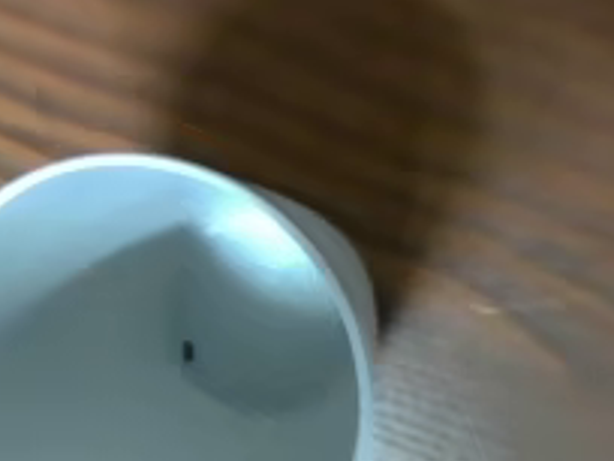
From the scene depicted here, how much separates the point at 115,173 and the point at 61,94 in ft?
0.260

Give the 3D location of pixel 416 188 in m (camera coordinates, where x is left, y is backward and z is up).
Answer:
(-0.025, -0.222, 0.009)

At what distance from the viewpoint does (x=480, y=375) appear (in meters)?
0.222

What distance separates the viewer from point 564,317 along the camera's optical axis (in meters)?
0.218

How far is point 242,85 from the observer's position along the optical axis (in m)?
0.227

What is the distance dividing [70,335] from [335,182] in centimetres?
6.8

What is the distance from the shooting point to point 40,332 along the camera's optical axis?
18.7 cm

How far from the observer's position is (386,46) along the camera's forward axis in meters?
0.221

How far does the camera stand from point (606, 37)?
0.694 feet

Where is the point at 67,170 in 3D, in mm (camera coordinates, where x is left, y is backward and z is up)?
(36, -154, 9)

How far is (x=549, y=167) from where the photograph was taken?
0.216 meters

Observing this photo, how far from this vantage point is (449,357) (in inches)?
8.80

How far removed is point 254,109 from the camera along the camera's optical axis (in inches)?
8.94

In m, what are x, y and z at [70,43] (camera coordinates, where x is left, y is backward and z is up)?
(0.053, -0.234, 0.042)

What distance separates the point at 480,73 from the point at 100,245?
89 millimetres
